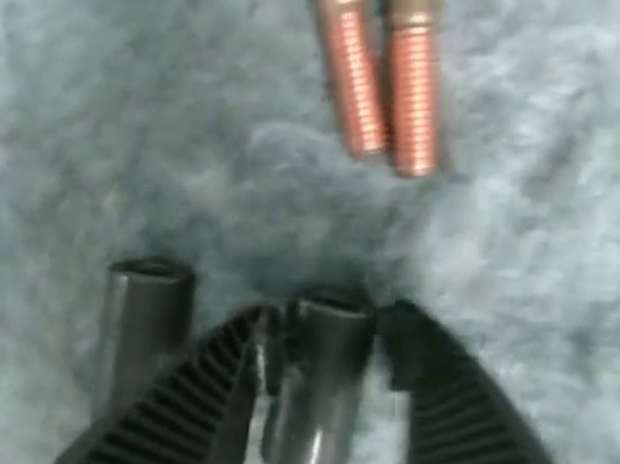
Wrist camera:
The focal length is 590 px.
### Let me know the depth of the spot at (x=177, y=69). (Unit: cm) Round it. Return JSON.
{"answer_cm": 12}

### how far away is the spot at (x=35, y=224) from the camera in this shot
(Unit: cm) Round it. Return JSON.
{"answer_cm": 13}

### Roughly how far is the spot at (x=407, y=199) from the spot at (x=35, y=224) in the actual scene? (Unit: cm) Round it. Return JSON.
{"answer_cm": 8}

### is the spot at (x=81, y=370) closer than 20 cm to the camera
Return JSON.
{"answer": true}

